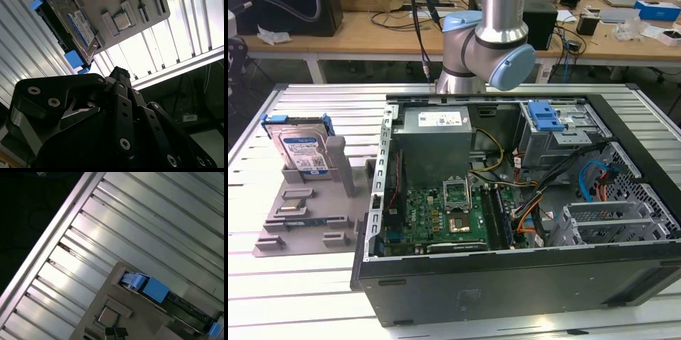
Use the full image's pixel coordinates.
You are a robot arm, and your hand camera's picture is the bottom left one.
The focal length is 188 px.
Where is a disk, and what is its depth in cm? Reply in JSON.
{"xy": [155, 289], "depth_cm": 21.9}
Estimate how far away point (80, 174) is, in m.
1.228
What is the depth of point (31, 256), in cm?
37.4
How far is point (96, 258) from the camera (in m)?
0.380
